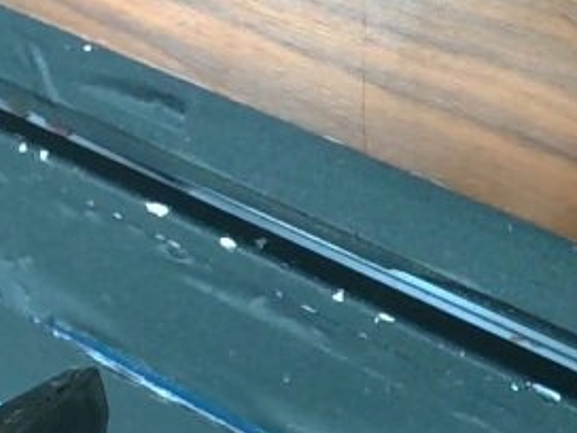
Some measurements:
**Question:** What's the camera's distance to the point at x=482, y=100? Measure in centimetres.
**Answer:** Approximately 17.5 cm

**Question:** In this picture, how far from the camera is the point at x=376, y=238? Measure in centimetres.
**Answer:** Approximately 20.6 cm

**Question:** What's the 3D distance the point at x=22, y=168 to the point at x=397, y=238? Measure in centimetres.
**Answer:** Approximately 11.9 cm

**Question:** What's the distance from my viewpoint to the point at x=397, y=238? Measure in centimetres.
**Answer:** Approximately 20.2 cm

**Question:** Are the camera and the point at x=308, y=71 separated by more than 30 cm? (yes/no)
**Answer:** No

